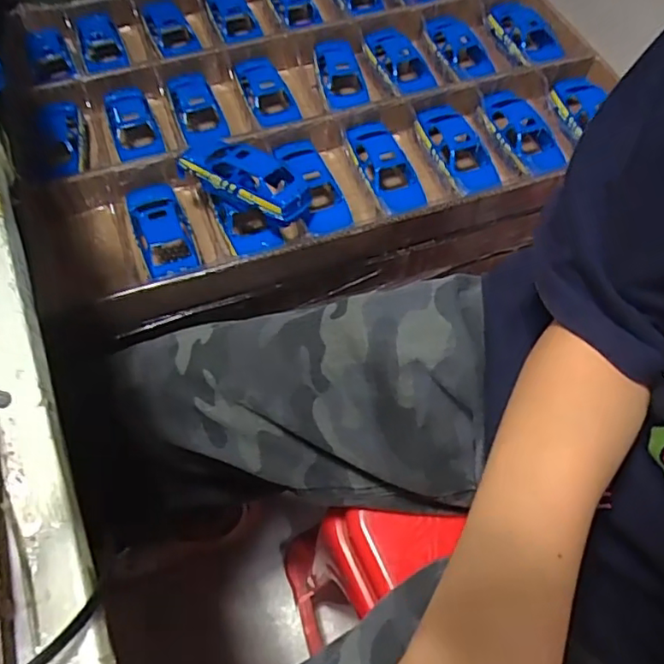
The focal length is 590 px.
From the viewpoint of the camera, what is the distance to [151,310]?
0.522 meters

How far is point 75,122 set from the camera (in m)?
0.630

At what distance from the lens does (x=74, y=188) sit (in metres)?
0.567

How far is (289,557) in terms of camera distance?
90.4 cm

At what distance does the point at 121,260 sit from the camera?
0.548 meters

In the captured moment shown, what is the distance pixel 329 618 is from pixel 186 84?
761 mm

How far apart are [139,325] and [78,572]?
338mm

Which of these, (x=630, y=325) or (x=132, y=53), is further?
(x=132, y=53)

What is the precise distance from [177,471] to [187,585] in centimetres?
43.5

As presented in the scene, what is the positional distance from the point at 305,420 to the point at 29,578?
10.52 inches

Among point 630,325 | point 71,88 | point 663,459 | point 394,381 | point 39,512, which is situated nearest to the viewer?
point 39,512

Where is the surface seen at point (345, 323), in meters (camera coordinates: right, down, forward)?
(0.011, -0.007, 0.470)

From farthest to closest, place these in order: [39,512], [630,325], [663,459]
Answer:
[663,459] → [630,325] → [39,512]

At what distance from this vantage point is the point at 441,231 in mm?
584

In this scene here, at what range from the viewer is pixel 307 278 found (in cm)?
56.8

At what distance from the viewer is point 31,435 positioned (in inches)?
9.33

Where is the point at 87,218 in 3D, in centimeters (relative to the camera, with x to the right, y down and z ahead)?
(-24.7, -11.4, 59.1)

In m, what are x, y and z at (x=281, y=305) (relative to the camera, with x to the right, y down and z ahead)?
(-0.050, -0.026, 0.584)

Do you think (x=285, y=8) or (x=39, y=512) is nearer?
(x=39, y=512)

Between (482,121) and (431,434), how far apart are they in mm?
377

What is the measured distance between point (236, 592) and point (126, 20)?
0.804 metres

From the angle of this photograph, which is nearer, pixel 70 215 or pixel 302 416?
pixel 302 416

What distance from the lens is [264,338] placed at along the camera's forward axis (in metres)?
0.474
